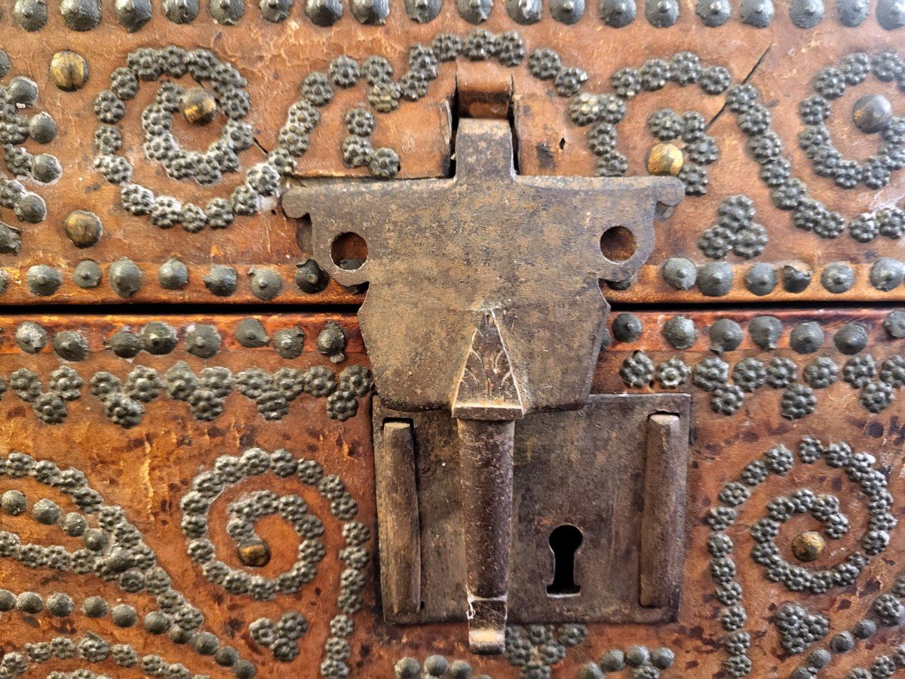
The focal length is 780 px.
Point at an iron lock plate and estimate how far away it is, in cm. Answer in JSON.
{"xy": [549, 492], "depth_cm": 26.4}
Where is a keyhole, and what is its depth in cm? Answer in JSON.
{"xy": [564, 560], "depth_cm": 27.7}
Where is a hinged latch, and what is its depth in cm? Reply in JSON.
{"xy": [486, 311], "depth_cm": 23.4}
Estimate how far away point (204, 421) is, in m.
0.26
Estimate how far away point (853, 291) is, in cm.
25.7
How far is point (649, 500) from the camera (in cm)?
26.1
